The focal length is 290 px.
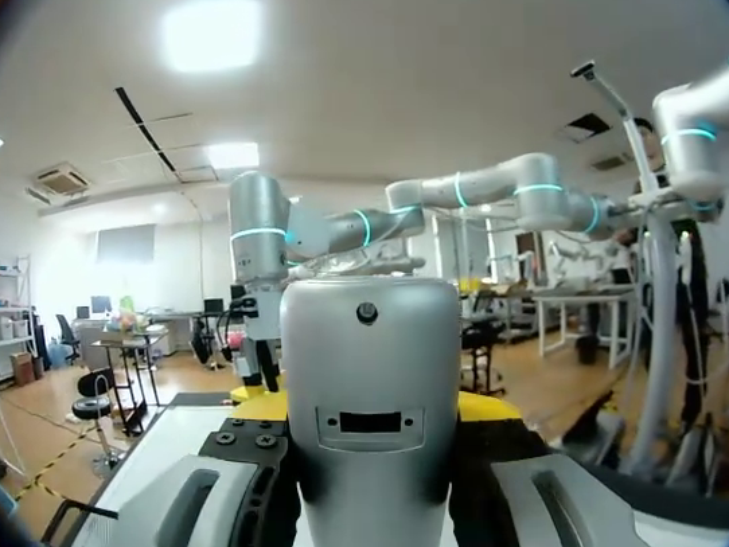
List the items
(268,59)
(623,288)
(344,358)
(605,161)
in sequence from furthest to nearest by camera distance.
(605,161) > (623,288) > (268,59) > (344,358)

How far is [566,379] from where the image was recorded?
198.2cm

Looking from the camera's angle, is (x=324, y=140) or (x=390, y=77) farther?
(x=324, y=140)

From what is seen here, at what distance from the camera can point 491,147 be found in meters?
3.04

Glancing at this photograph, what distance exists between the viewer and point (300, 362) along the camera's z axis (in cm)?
6.9

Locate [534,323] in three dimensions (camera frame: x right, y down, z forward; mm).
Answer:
(2787, 829, 4045)

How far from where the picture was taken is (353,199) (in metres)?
4.36

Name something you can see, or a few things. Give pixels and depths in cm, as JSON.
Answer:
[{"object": "probe", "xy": [371, 370], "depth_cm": 6.5}]

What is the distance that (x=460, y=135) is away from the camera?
2802 millimetres

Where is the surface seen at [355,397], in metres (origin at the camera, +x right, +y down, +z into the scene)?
(-0.002, 0.030, 0.065)

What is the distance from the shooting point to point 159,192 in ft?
10.48

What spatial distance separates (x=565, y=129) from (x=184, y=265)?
5.75 m

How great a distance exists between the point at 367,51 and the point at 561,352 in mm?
3673

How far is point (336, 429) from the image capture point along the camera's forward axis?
66mm

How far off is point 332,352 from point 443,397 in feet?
0.10

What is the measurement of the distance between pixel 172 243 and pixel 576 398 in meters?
5.62

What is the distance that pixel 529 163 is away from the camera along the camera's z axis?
53.7cm

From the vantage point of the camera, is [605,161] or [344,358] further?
[605,161]
